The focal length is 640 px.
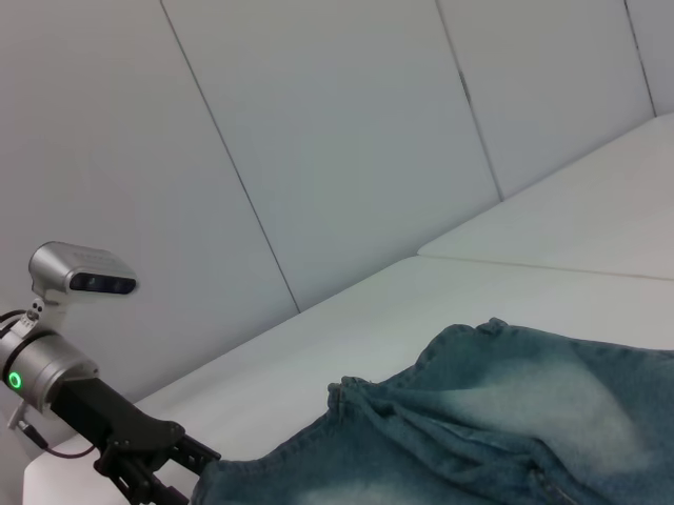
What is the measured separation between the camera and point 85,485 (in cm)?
65.1

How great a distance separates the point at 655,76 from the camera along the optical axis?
112.1cm

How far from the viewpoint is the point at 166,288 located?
857mm

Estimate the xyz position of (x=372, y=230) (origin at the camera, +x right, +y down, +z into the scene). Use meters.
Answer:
(0.044, -0.036, 0.965)

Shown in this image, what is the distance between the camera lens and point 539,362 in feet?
1.632

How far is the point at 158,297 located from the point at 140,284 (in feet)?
0.094

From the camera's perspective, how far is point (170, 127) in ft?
2.745

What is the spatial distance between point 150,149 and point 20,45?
18.6 cm

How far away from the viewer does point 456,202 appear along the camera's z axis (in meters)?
1.016

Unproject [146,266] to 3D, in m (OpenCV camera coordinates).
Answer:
(-0.259, 0.016, 0.844)

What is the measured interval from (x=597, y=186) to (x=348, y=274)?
0.382 metres

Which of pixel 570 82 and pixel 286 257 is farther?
pixel 570 82

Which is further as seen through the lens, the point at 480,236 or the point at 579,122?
the point at 579,122

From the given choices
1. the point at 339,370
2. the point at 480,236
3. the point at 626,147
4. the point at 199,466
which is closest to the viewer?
the point at 199,466

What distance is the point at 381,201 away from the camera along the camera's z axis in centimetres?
96.5

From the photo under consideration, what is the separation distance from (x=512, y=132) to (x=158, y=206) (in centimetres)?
57.2

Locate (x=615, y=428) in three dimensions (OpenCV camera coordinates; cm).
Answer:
(16.2, 10.4, 38.4)

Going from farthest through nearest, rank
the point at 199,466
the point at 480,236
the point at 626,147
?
the point at 626,147, the point at 480,236, the point at 199,466

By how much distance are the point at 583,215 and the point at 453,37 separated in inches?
13.76

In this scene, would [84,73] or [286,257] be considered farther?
[286,257]

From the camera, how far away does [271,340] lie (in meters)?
0.851

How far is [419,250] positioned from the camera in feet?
3.170

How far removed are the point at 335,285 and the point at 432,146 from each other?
10.39 inches
